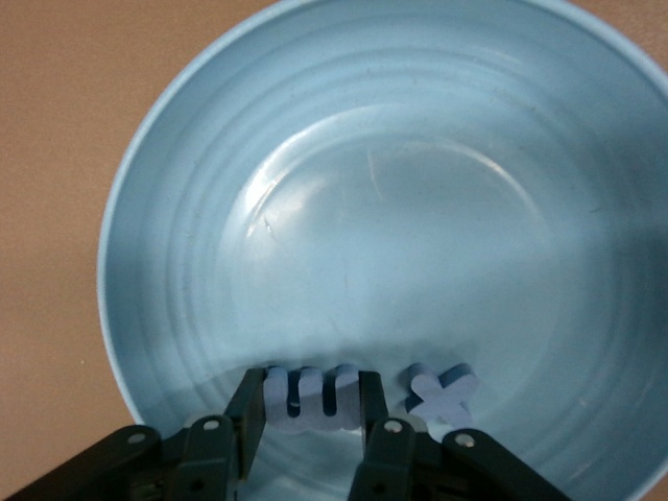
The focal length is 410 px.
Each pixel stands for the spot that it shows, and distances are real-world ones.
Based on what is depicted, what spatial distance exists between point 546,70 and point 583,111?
17 millimetres

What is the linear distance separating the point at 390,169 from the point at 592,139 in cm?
6.4

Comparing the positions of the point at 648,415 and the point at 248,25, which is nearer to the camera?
the point at 248,25

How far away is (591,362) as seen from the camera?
0.14m

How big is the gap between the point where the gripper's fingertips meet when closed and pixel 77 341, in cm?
10.3

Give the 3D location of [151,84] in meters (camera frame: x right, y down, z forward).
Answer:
(-0.067, -0.062, 0.146)

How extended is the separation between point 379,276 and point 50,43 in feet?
0.48

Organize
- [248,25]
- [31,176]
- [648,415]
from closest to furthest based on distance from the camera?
[248,25]
[648,415]
[31,176]

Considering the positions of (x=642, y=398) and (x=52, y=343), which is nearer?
(x=642, y=398)

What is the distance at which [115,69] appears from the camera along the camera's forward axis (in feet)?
0.48

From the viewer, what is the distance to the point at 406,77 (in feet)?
0.43

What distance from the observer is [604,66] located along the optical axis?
112mm

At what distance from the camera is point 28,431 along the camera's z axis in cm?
18.2

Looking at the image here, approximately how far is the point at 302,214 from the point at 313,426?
0.08 meters

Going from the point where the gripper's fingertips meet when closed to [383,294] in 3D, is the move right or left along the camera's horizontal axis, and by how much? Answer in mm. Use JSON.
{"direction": "right", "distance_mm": 27}

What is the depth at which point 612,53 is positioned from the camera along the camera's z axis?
10.8 centimetres

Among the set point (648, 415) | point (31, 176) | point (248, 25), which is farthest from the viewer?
point (31, 176)

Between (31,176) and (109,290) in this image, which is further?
(31,176)

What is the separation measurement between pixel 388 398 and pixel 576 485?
7.1cm

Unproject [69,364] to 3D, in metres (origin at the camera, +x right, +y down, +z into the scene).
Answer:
(-0.116, 0.047, 0.173)

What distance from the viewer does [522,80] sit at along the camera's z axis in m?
0.13

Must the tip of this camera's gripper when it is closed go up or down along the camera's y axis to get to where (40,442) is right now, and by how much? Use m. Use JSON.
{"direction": "down", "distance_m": 0.023}

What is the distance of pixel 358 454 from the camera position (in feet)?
0.53

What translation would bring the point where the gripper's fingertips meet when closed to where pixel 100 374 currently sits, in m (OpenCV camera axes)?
(-0.091, -0.011, 0.008)

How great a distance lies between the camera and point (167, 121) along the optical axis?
125 mm

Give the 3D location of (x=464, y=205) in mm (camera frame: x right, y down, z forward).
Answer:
(44, -17, 141)
